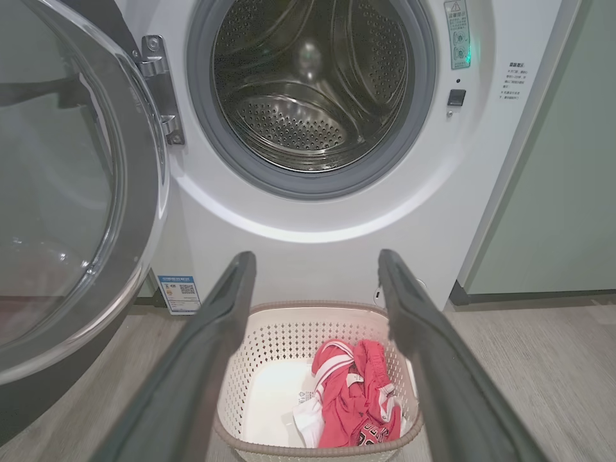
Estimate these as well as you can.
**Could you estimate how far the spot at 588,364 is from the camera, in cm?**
The spot at 588,364 sits about 62.5 centimetres away.

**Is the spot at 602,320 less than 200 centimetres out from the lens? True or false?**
true

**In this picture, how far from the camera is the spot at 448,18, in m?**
Roughly 0.370 metres.

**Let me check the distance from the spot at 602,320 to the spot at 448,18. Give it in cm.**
Best guess: 80.6 centimetres.

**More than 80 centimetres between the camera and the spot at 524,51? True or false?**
false

